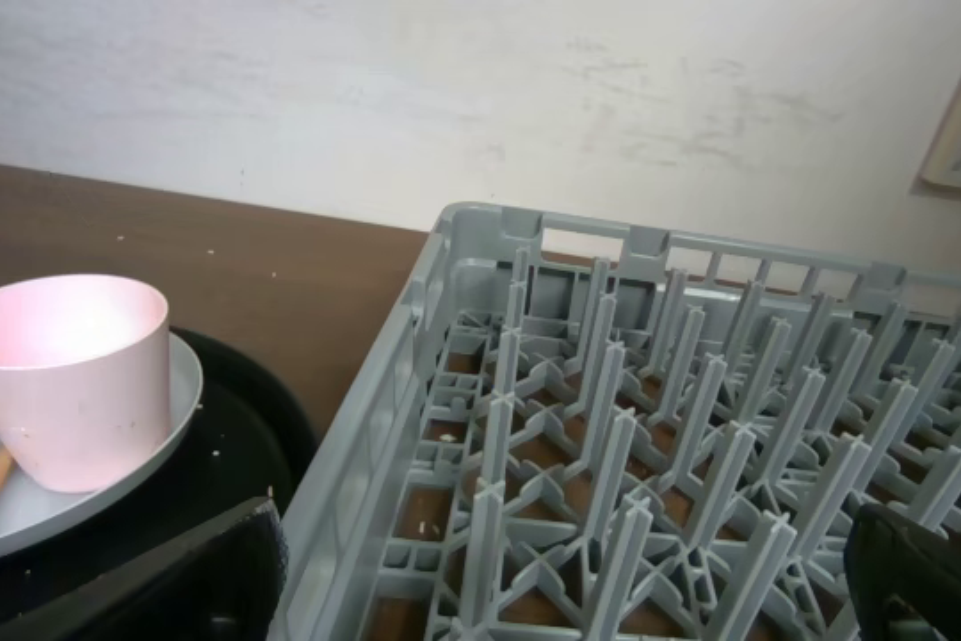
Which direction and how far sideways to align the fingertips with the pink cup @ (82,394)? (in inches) Left by 8 in.
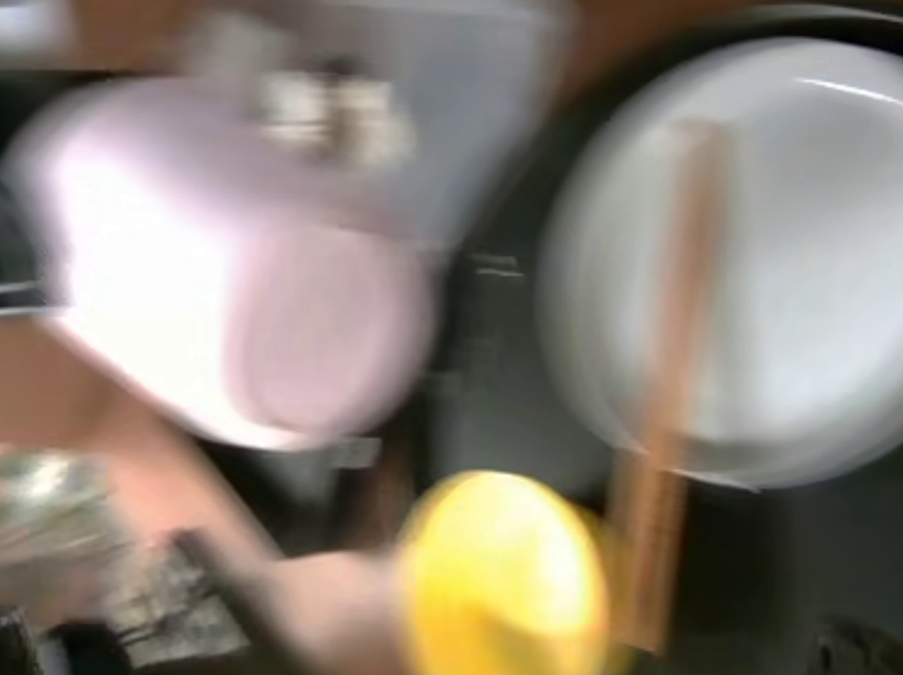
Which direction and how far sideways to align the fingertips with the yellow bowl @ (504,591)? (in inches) Right by 2 in.
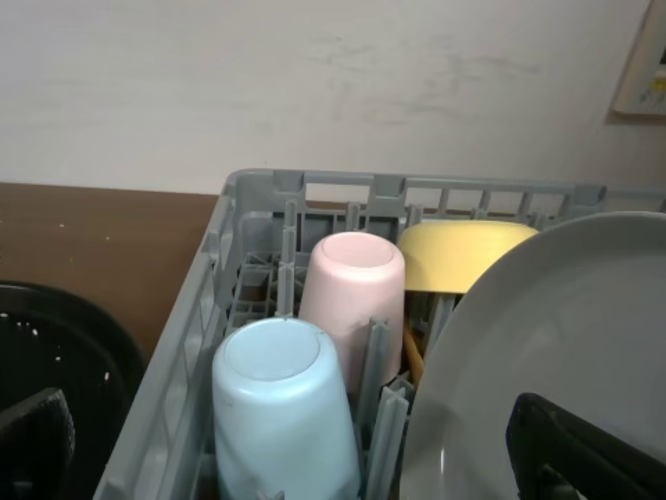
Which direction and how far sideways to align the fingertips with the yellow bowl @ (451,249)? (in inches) Right by 4 in.
